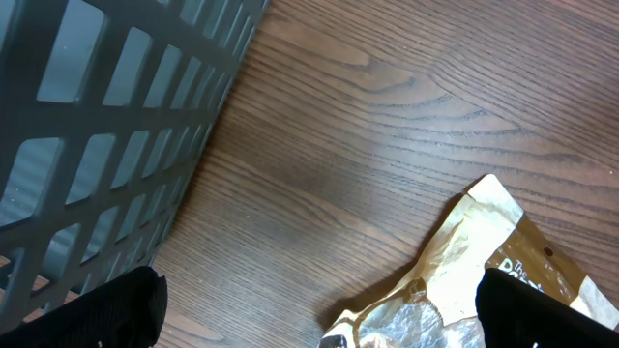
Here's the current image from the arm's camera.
<question>what correction lines the end effector up with the grey basket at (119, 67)? horizontal and vertical
Tell me briefly.</question>
<answer>You'd go 0.057 meters to the left and 0.060 meters up.</answer>
<question>How far into the scene is the grey basket, counting from the camera? Tell me briefly.</question>
<answer>Around 0.095 meters.</answer>
